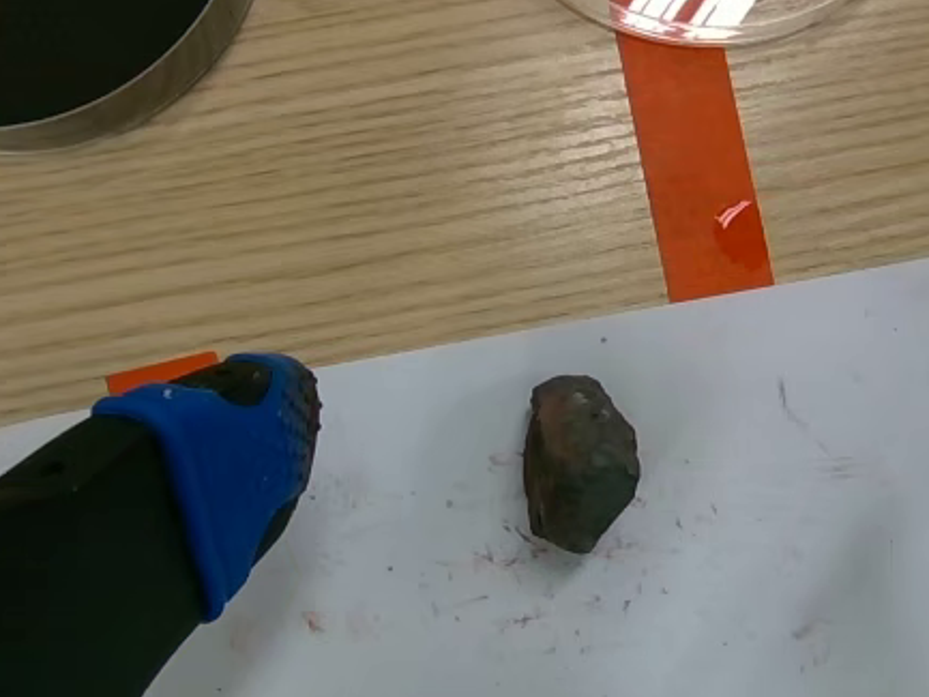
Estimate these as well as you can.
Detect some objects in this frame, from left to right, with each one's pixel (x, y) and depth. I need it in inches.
1. orange tape strip: [121, 382]; 5.7 in
2. dark brown rock: [580, 453]; 5.0 in

